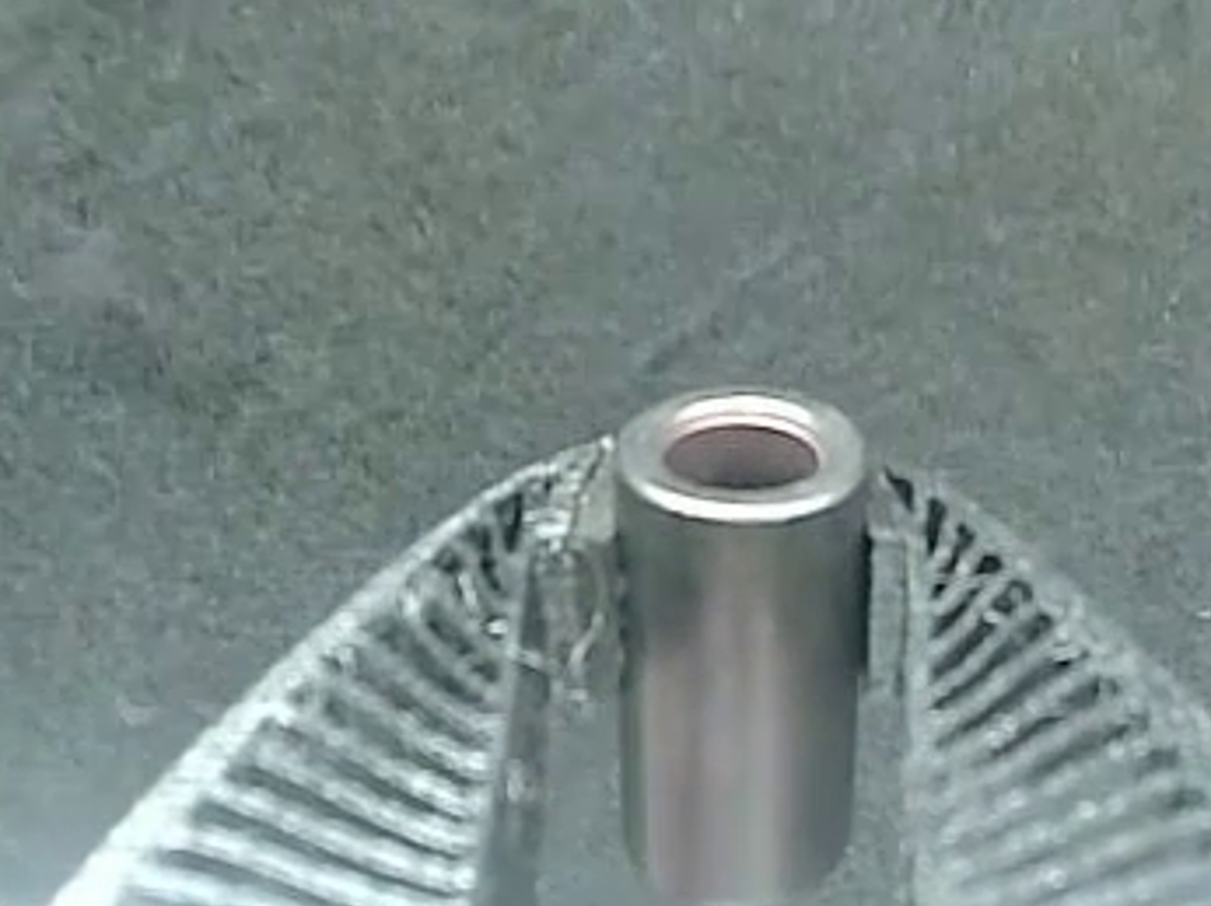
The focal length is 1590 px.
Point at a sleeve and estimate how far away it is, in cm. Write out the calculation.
Pixel: (740, 711)
Opposite edges: (620, 648), (865, 653)
Size in pixels = √((865 − 620)² + (653 − 648)²) = 245 px
Real size ≈ 1.9 cm
Distance from the camera = focal length × real size ÷ size in pixels = 1590 × 1.9 ÷ 245 = 12.3 cm
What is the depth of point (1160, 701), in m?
0.098
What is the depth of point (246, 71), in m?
0.211
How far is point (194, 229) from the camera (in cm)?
20.9
